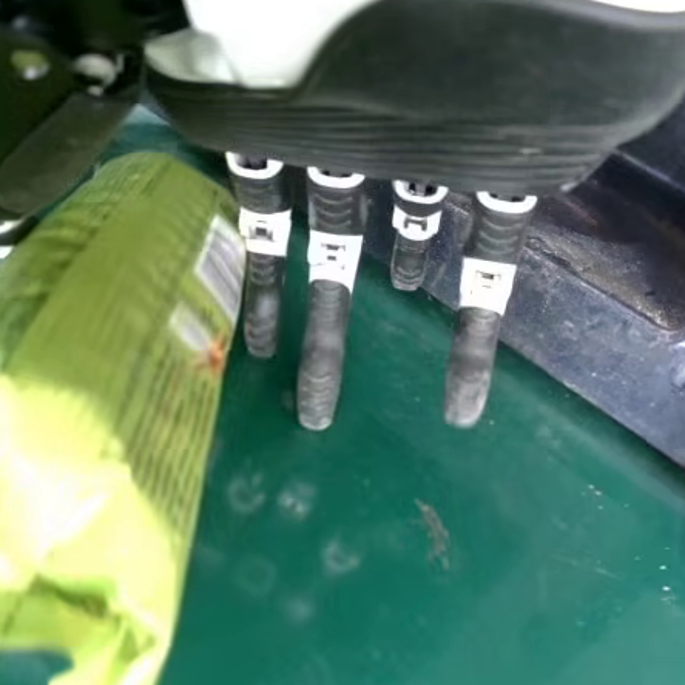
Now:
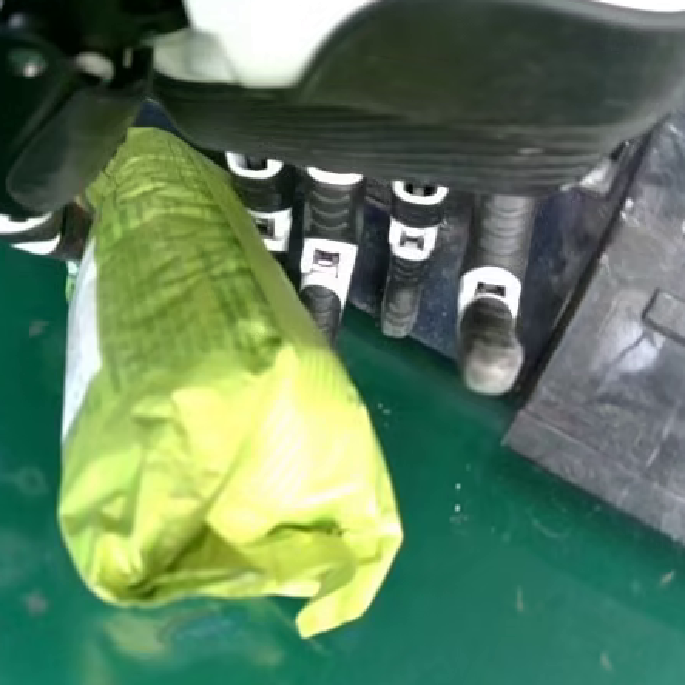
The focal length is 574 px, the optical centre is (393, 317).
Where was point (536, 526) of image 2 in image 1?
out of view
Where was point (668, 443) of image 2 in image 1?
out of view
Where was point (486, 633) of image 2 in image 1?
out of view
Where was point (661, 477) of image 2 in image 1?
out of view
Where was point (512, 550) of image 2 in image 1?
out of view
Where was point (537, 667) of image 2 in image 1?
out of view
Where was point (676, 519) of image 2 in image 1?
out of view
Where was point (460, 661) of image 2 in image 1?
out of view
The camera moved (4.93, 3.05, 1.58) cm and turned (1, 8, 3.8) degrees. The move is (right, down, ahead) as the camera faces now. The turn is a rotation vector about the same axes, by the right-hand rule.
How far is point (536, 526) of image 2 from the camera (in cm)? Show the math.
Same point in image 1: out of view, so can't triangulate
Depth by eye ~ 15.0 cm
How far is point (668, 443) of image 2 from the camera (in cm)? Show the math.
Same point in image 1: out of view, so can't triangulate
Depth by eye ~ 13.5 cm
